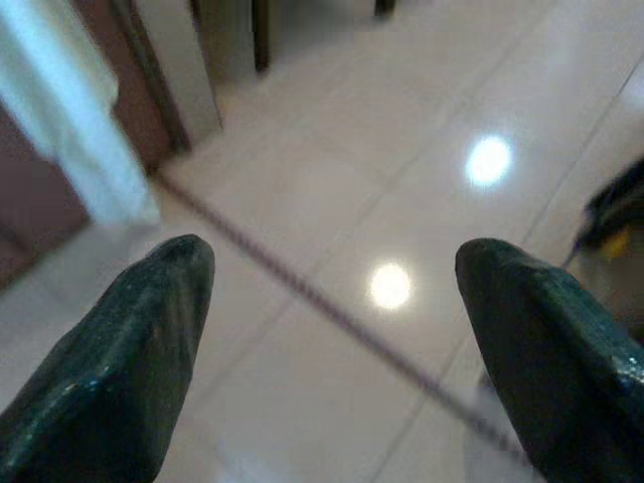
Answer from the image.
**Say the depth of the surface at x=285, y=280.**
~31.7 inches

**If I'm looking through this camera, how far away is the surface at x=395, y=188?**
~34.6 inches

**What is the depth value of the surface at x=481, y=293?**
~3.5 inches

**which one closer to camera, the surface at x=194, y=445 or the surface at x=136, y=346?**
the surface at x=136, y=346

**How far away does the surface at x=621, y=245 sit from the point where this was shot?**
~31.8 inches

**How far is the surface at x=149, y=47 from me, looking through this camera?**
~28.2 inches

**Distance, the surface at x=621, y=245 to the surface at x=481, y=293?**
~36.2 inches

